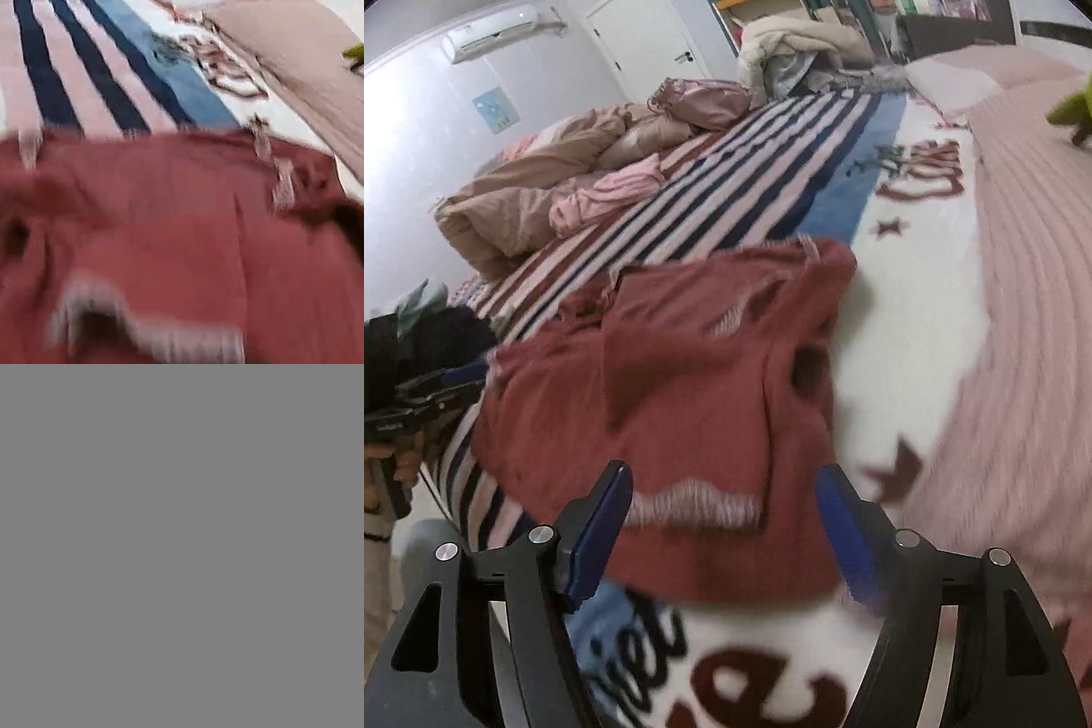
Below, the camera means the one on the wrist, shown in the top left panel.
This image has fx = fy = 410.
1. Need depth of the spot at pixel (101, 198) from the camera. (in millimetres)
Close to 241 millimetres.
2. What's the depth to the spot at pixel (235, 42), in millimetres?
About 701 millimetres.
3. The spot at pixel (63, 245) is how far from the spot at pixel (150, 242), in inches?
Roughly 1.8 inches.
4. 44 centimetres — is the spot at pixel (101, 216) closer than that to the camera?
Yes.
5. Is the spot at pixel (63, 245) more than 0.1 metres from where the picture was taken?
Yes.
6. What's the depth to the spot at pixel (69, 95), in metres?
Depth: 0.381 metres.
